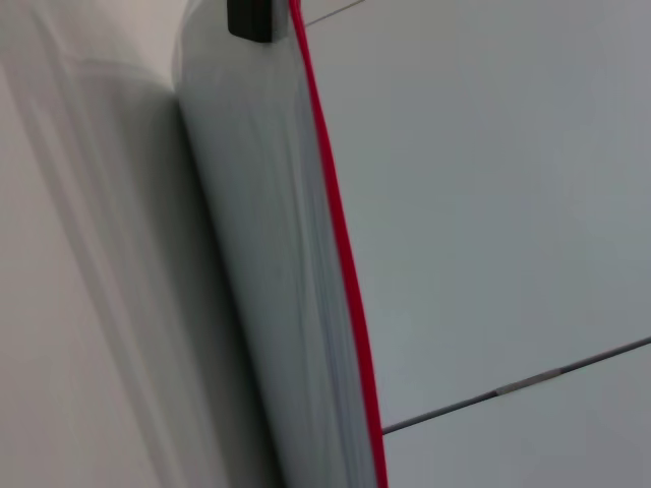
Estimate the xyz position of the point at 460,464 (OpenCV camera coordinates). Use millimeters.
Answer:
(86, 147, 418)

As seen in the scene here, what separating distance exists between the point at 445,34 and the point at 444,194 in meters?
0.158

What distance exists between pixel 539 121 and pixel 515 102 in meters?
0.026

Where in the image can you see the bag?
(253, 254)

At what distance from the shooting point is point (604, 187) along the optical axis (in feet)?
1.430

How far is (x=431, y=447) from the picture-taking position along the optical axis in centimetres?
41.4

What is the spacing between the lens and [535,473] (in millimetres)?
420

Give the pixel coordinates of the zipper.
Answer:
[337,233]

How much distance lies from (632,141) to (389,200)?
179 mm

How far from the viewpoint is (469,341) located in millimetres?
407

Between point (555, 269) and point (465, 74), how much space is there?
0.599 feet

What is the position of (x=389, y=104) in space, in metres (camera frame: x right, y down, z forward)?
(0.046, -0.114, 0.499)

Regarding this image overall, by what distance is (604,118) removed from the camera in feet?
1.518

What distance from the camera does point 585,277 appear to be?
410 mm

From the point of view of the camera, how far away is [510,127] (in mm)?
475

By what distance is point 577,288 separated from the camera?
0.409 metres
